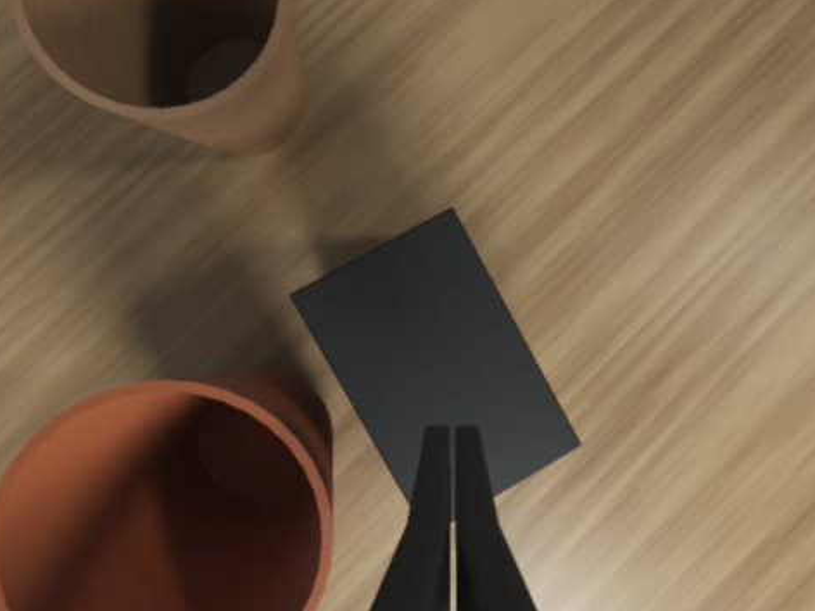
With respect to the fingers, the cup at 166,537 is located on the left.
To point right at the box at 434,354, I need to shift 6 millimetres to the left and 5 millimetres up.
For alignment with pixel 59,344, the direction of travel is left.
